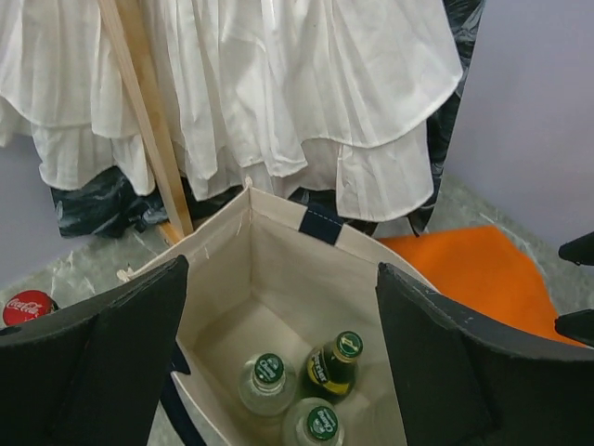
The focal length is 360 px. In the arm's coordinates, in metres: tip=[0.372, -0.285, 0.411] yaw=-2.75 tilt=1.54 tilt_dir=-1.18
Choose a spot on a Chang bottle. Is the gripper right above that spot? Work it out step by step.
Chang bottle: pixel (269, 378)
Spot straight below the gripper: (263, 406)
Gap right in the picture ≈ 0.003 m
Gap up in the picture ≈ 0.015 m
Picture right, in the arm's axes = (cos(yaw), sin(yaw)) = (cos(-2.75), sin(-2.75)) = (-0.924, -0.382)
Picture up, in the arm's axes = (-sin(yaw), cos(yaw)) = (0.382, -0.924)
Move = gap right × picture right + gap up × picture up = 0.003 × (-0.924, -0.382) + 0.015 × (0.382, -0.924) = (0.003, -0.015) m
Goal = tip + move = (0.372, -0.285) + (0.003, -0.015) = (0.375, -0.300) m
Distance to move = √(0.003² + (-0.015)²) = 0.015 m
Lined up (within 0.02 m)? 0.015 < 0.02, so yes
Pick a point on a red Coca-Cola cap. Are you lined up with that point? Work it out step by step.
Red Coca-Cola cap: pixel (32, 304)
Spot straight below the gripper: (263, 406)
Gap right in the picture ≈ -0.160 m
Gap up in the picture ≈ 0.025 m
Picture right, in the arm's axes = (cos(yaw), sin(yaw)) = (cos(-2.75), sin(-2.75)) = (-0.924, -0.382)
Picture up, in the arm's axes = (-sin(yaw), cos(yaw)) = (0.382, -0.924)
Move = gap right × picture right + gap up × picture up = -0.160 × (-0.924, -0.382) + 0.025 × (0.382, -0.924) = (0.157, 0.038) m
Goal = tip + move = (0.372, -0.285) + (0.157, 0.038) = (0.529, -0.247) m
Distance to move = √(0.157² + 0.038²) = 0.162 m
Lined up (within 0.02 m)? 0.162 ≥ 0.02, so no
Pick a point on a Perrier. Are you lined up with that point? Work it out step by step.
Perrier: pixel (329, 373)
Spot straight below the gripper: (263, 406)
Gap right in the picture ≈ 0.065 m
Gap up in the picture ≈ 0.033 m
Picture right, in the arm's axes = (cos(yaw), sin(yaw)) = (cos(-2.75), sin(-2.75)) = (-0.924, -0.382)
Picture up, in the arm's axes = (-sin(yaw), cos(yaw)) = (0.382, -0.924)
Move = gap right × picture right + gap up × picture up = 0.065 × (-0.924, -0.382) + 0.033 × (0.382, -0.924) = (-0.047, -0.055) m
Goal = tip + move = (0.372, -0.285) + (-0.047, -0.055) = (0.325, -0.340) m
Distance to move = √((-0.047)² + (-0.055)²) = 0.072 m
Lined up (within 0.02 m)? 0.072 ≥ 0.02, so no
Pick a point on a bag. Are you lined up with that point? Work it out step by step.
Bag: pixel (283, 278)
Spot straight below the gripper: (263, 406)
Gap right in the picture ≈ 0.015 m
Gap up in the picture ≈ 0.146 m
Picture right, in the arm's axes = (cos(yaw), sin(yaw)) = (cos(-2.75), sin(-2.75)) = (-0.924, -0.382)
Picture up, in the arm's axes = (-sin(yaw), cos(yaw)) = (0.382, -0.924)
Move = gap right × picture right + gap up × picture up = 0.015 × (-0.924, -0.382) + 0.146 × (0.382, -0.924) = (0.042, -0.141) m
Goal = tip + move = (0.372, -0.285) + (0.042, -0.141) = (0.414, -0.426) m
Distance to move = √(0.042² + (-0.141)²) = 0.147 m
Lined up (within 0.02 m)? 0.147 ≥ 0.02, so no
